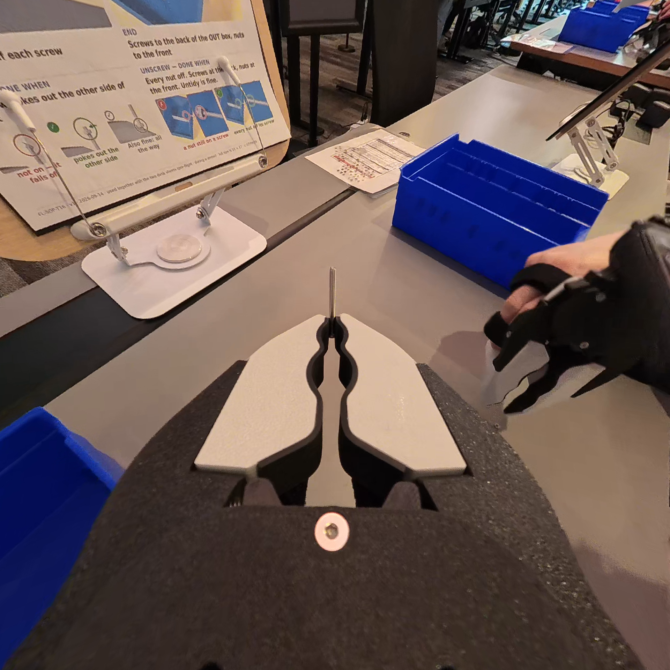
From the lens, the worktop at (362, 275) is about 17.5 inches away.
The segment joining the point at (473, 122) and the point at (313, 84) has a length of 20.9 inches.
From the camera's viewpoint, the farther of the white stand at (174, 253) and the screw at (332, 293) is the white stand.
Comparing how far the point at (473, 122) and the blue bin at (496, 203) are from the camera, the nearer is the blue bin at (496, 203).
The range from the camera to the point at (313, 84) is 32.4 inches.
